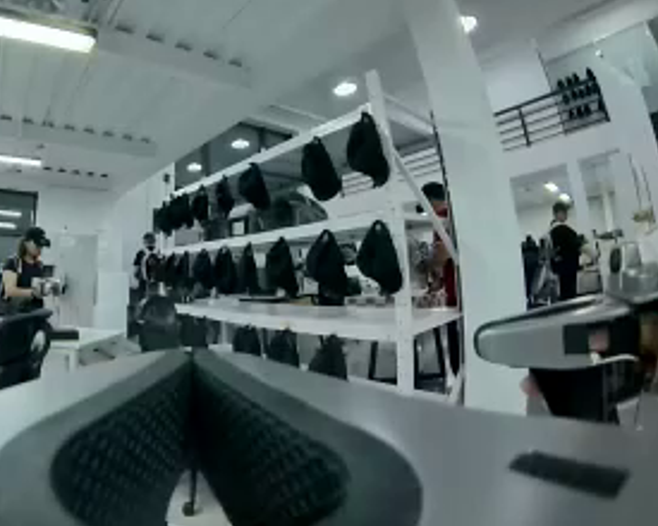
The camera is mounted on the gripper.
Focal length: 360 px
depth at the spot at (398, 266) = 134.6 centimetres
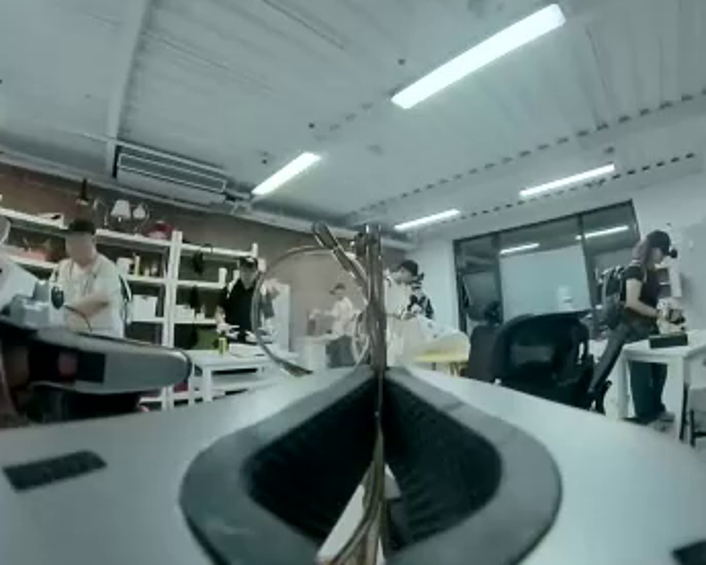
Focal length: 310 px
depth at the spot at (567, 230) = 395.7 centimetres
